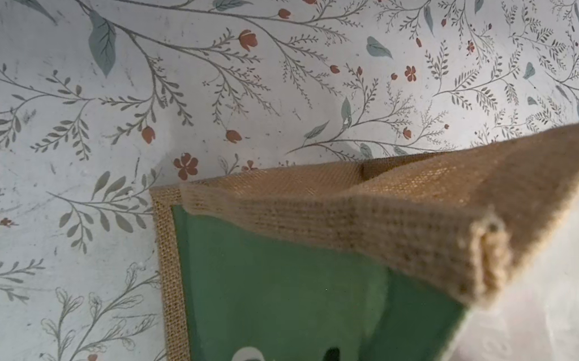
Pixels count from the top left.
(1) Estimate depth: point (181,84).
a) 29 centimetres
b) 14 centimetres
Solution: a) 29 centimetres
(2) How far does the camera sit from point (68,127)?
a) 26 centimetres
b) 15 centimetres
Solution: a) 26 centimetres
(3) distance from camera to point (140,33)?
a) 28 centimetres
b) 16 centimetres
Solution: a) 28 centimetres
(4) How far does the camera sit from point (206,1)?
a) 30 centimetres
b) 17 centimetres
c) 53 centimetres
d) 95 centimetres
Solution: a) 30 centimetres
(5) does point (37,9) sit further than 59 centimetres away from the lens
a) Yes
b) No
Solution: b) No
